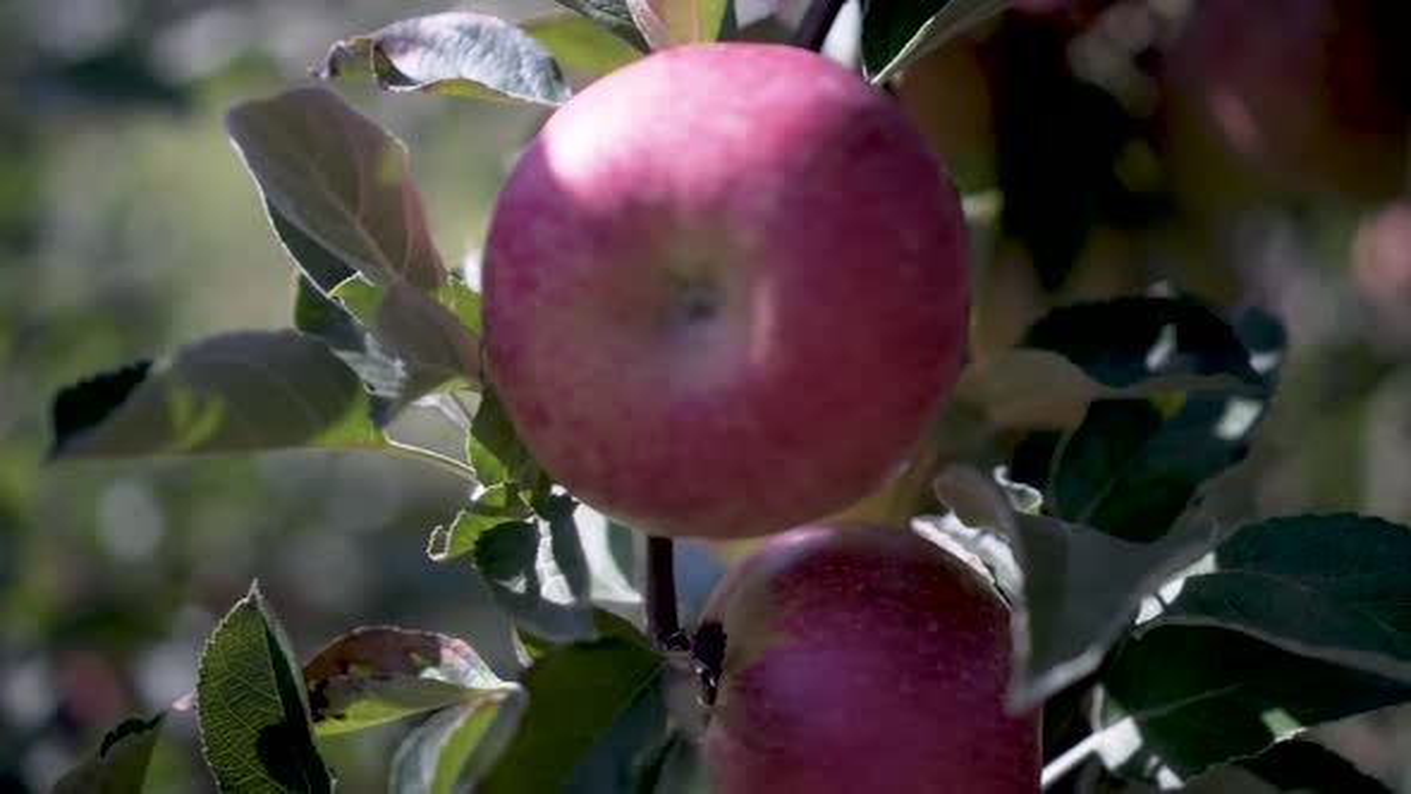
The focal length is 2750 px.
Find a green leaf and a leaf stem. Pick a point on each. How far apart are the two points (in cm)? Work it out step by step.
Green leaf: pixel (218, 402), depth ≈ 44.3 cm
Leaf stem: pixel (434, 460), depth ≈ 50.5 cm
Offset in the image plane ≈ 3.0 cm
Depth offset = 50.5 − 44.3 = 6.2 cm
Distance = √(offset in the image plane² + depth offset²) = √(3.0² + 6.2²) = 6.9 cm
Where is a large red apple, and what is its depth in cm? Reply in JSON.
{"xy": [723, 292], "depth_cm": 42.9}
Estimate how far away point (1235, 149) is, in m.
0.71
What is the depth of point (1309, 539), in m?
0.50
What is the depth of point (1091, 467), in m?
0.55
